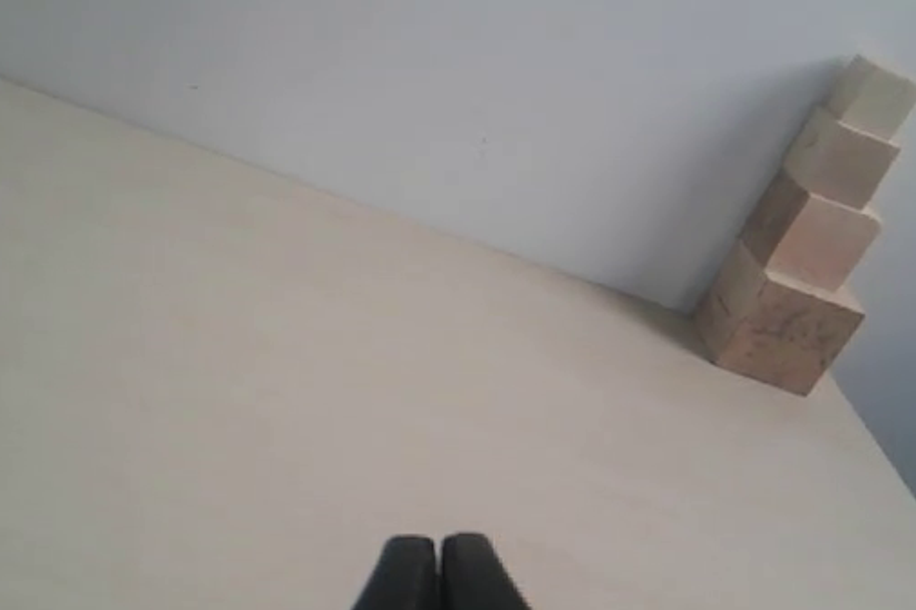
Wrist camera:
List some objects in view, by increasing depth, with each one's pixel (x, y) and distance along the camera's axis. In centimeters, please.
1. wooden block: [838, 162], 61.5 cm
2. wooden block: [817, 240], 63.6 cm
3. wooden block: [757, 322], 64.9 cm

